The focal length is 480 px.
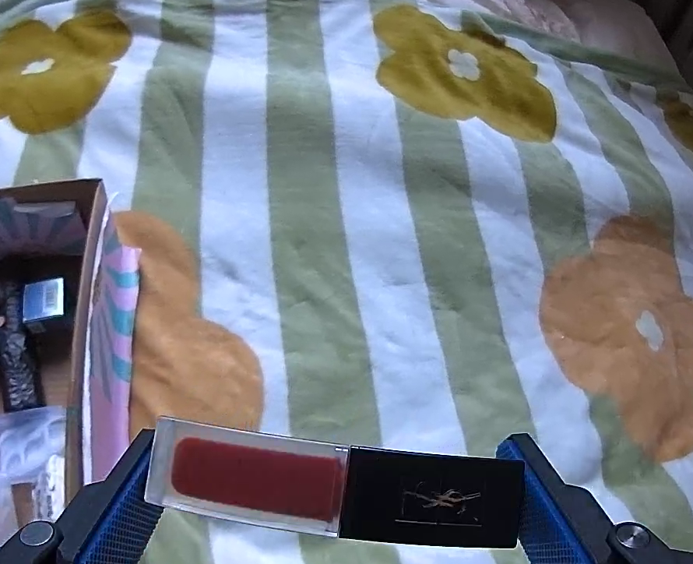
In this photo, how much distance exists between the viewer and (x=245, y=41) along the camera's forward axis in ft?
1.906

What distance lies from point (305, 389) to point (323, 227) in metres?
0.171

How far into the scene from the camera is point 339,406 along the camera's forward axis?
390mm

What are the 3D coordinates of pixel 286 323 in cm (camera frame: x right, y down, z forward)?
(-5.3, 3.6, 42.0)

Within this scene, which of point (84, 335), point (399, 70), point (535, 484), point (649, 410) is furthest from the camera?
point (399, 70)

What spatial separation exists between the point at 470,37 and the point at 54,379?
2.287 feet

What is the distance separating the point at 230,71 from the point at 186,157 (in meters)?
0.136

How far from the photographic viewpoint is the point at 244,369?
388 millimetres

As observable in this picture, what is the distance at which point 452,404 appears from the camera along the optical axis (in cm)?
41.5

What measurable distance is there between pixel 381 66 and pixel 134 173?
335 mm

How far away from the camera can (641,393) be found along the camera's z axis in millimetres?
439

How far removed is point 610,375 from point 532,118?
346 mm

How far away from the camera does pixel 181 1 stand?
590 mm

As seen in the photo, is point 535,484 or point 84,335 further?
point 84,335

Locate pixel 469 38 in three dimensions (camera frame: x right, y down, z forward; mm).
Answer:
(184, -370, 644)

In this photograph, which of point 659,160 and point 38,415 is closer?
point 38,415

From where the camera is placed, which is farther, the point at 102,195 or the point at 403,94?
the point at 403,94

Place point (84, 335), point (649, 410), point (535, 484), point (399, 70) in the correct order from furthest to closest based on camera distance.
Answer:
point (399, 70) > point (649, 410) > point (84, 335) > point (535, 484)

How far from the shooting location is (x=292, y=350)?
1.335 ft

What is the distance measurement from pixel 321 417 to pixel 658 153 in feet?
2.063

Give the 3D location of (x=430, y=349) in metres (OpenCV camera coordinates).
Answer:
(0.078, 0.062, 0.440)

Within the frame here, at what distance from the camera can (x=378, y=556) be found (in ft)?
1.056

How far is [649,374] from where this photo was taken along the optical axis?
451mm
